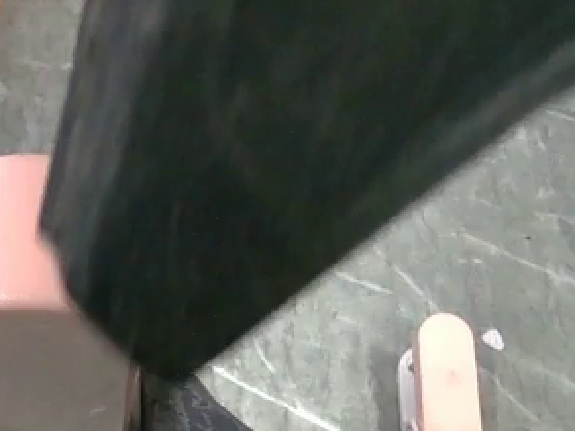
deeper of the point at x=67, y=36 and the point at x=452, y=42 = point at x=67, y=36
the point at x=48, y=104 depth (inches) = 19.4
farther target (the point at x=185, y=230, the point at x=448, y=330) = point at x=448, y=330
the point at x=224, y=363 camera depth (inches) = 15.6
depth to the point at x=407, y=4 (inches) = 1.8
the point at x=448, y=330 / the point at x=67, y=36 distance (inches) = 12.0
